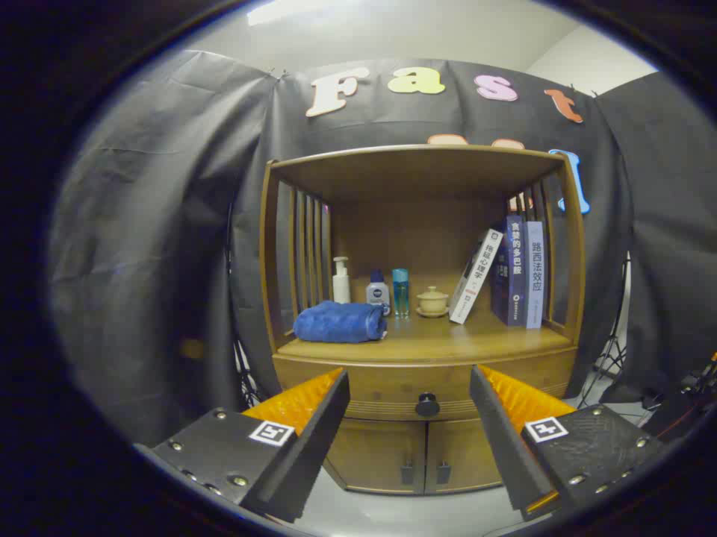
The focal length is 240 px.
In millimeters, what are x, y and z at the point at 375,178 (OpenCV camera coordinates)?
(28, -220, 491)

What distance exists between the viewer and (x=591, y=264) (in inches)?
23.23

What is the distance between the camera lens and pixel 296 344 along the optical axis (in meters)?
0.44

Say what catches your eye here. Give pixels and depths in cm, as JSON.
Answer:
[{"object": "small white bottle", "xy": [377, 291], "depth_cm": 65.0}, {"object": "white pump bottle", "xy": [340, 281], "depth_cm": 65.8}, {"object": "dark round knob", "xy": [427, 405], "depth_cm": 31.3}, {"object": "folded blue towel", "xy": [340, 322], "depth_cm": 44.5}, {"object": "wooden cabinet", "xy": [420, 350], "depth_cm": 37.9}, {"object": "small lidded cup", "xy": [432, 301], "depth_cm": 57.6}]

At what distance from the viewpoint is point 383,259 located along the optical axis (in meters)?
0.71

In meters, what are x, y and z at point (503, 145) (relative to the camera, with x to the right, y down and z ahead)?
(0.460, -0.496, 0.624)

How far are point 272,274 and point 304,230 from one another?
0.18 meters

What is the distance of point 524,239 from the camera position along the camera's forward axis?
0.42 m

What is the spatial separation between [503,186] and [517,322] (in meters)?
0.37

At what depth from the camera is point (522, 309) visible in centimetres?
42.2

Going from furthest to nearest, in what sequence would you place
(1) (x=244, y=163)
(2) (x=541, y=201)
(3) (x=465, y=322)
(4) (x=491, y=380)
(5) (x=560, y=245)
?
1. (1) (x=244, y=163)
2. (5) (x=560, y=245)
3. (3) (x=465, y=322)
4. (2) (x=541, y=201)
5. (4) (x=491, y=380)

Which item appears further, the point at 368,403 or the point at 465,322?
the point at 465,322

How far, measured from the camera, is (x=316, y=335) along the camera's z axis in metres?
0.45

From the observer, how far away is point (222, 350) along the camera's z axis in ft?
2.31

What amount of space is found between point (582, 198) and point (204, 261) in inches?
53.15

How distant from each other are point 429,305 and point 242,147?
90.2 cm

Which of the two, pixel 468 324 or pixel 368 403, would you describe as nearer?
pixel 368 403

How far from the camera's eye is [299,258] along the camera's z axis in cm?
55.3
